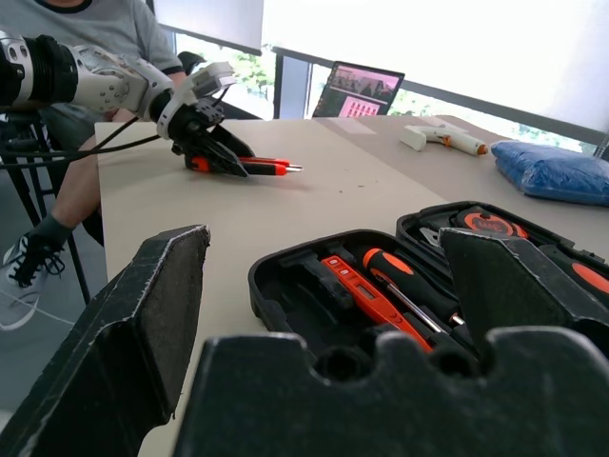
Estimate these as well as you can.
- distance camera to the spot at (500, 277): 7.4 cm
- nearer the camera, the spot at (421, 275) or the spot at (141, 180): the spot at (421, 275)
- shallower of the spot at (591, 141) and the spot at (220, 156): the spot at (220, 156)
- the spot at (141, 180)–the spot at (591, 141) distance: 107.8 cm
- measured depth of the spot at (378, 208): 44.0 cm
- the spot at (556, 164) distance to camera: 49.0 cm
